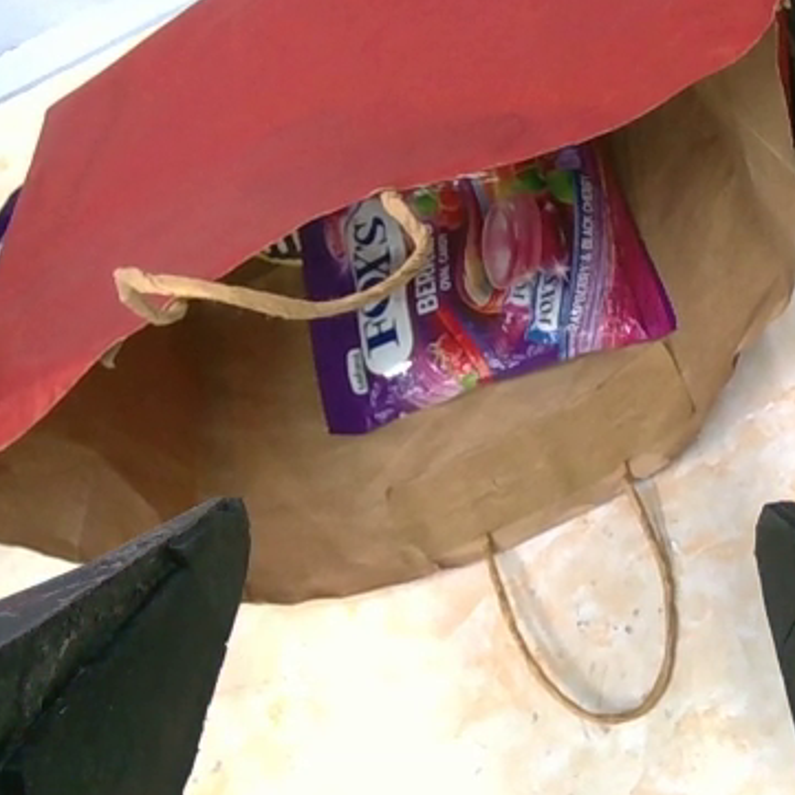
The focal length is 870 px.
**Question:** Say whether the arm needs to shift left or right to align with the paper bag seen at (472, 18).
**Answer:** left

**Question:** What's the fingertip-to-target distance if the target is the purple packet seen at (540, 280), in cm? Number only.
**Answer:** 25.9

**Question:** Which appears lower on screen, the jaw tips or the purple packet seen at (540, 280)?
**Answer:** the jaw tips

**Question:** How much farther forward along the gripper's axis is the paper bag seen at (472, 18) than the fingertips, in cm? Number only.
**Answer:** 21.4

